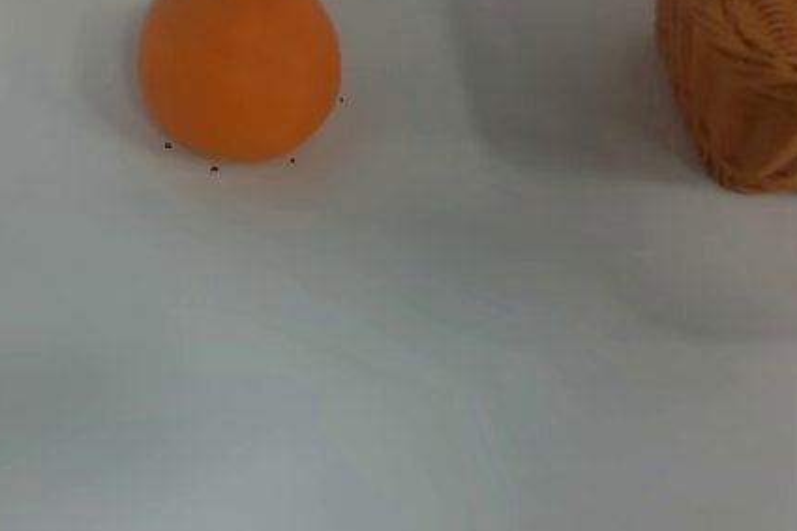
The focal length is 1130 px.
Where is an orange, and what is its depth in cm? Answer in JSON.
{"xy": [237, 51], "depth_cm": 43.5}
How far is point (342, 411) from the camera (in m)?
0.422
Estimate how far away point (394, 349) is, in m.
0.438
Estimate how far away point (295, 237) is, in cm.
46.5
